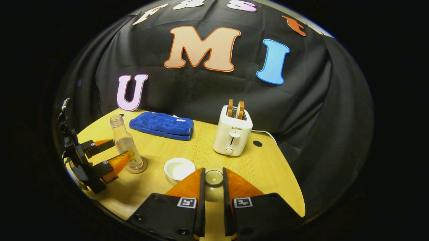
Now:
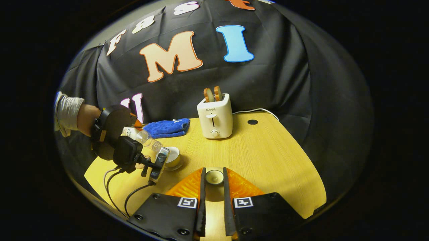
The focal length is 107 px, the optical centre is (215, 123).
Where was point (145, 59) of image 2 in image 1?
[173, 40]
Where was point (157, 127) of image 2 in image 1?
[155, 120]
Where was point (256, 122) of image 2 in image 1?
[261, 144]
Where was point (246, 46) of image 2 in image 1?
[282, 69]
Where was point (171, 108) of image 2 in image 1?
[175, 102]
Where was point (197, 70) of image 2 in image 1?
[224, 74]
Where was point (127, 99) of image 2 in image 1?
[128, 76]
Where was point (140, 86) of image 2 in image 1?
[150, 66]
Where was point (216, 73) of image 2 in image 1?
[241, 84]
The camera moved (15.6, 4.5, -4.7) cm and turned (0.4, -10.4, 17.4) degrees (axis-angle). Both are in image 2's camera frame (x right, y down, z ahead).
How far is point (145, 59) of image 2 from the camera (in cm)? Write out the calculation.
Match in image 1: (173, 40)
Lens distortion: too large to triangulate
Estimated depth ≈ 48.1 cm
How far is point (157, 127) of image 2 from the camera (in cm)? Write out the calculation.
Match in image 1: (155, 120)
Lens distortion: too large to triangulate
Estimated depth ≈ 62.9 cm
